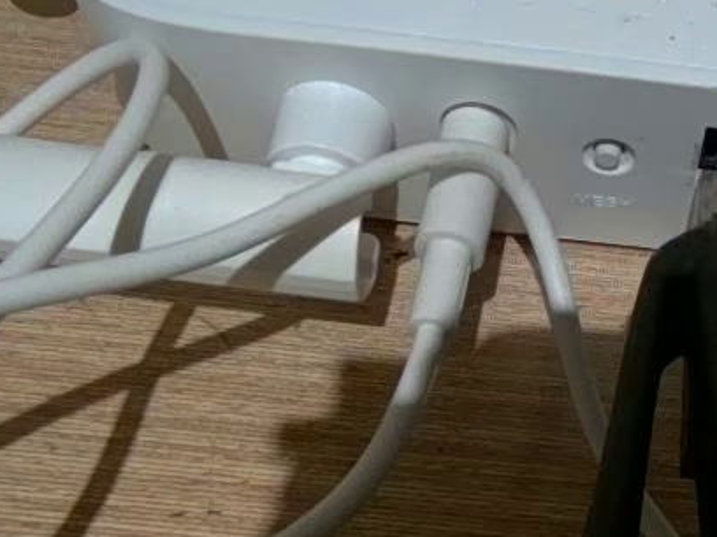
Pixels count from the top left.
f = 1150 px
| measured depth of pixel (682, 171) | 14 cm |
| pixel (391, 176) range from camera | 12 cm |
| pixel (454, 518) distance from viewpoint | 13 cm |
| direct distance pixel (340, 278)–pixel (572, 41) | 4 cm |
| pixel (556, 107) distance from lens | 13 cm |
